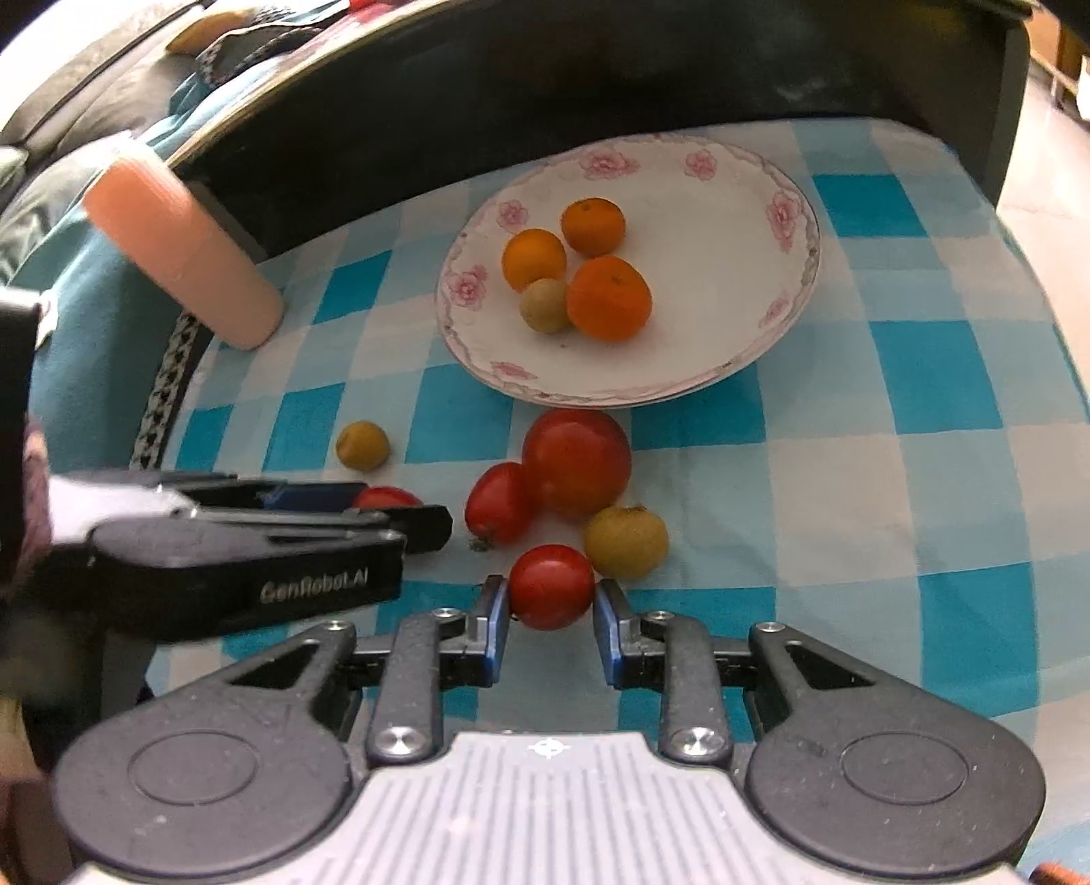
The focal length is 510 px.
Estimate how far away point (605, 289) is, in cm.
19.9
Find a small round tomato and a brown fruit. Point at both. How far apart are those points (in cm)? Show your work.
Small round tomato: pixel (552, 588), depth ≈ 13.3 cm
Brown fruit: pixel (625, 541), depth ≈ 17.2 cm
Difference in the image plane ≈ 2.7 cm
Depth difference = 17.2 - 13.3 = 3.9 cm
Distance = √(difference in the image plane² + depth difference²) = √(2.7² + 3.9²) = 4.7 cm
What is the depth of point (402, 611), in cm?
21.3
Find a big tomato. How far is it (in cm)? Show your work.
Location: (576, 462)
Opposite edges: (521, 462), (631, 467)
Apparent size = √((631 - 521)² + (467 - 462)²) = 110 px
Actual size ≈ 4.1 cm
Distance from the camera = focal length · actual size / apparent size = 510 · 4.1 / 110 = 19.0 cm
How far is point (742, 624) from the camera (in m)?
0.17
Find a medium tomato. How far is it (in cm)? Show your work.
Location: (499, 503)
Opposite edges: (486, 471), (512, 543)
Apparent size = √((512 - 486)² + (543 - 471)²) = 77 px
Actual size ≈ 3.1 cm
Distance from the camera = focal length · actual size / apparent size = 510 · 3.1 / 77 = 20.5 cm
